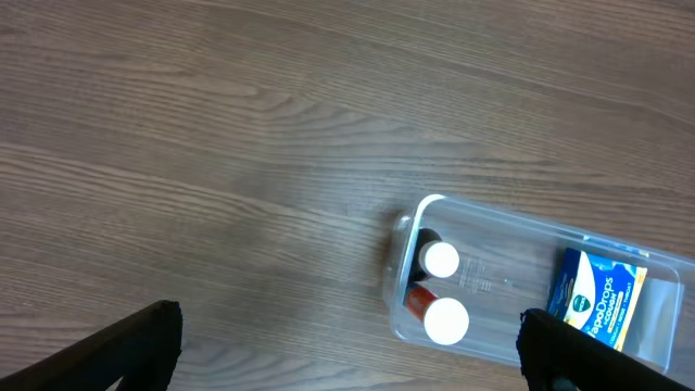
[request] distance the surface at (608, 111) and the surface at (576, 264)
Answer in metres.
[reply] 0.216 m
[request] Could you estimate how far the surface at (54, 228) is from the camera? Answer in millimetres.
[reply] 359 mm
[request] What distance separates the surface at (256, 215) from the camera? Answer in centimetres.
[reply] 38.7 cm
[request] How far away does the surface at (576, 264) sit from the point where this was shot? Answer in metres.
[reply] 0.389 m
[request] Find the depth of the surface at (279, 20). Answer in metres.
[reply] 0.407 m
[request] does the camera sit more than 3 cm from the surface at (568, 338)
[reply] yes
